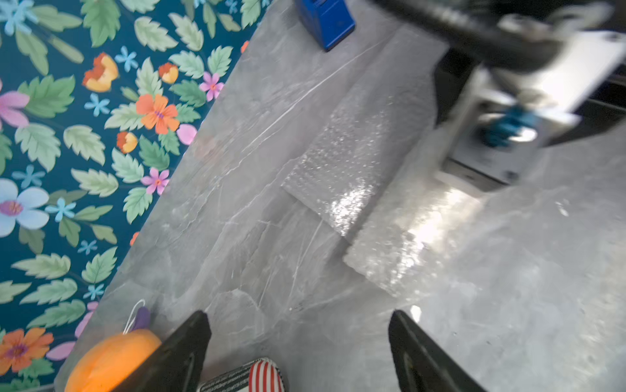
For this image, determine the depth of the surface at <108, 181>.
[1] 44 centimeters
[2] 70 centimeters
1
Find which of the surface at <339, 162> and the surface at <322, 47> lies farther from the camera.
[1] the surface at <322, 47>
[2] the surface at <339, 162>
1
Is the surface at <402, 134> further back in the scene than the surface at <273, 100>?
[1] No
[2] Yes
1
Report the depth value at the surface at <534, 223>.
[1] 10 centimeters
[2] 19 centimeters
2
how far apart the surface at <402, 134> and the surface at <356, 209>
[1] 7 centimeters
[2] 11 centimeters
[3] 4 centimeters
2
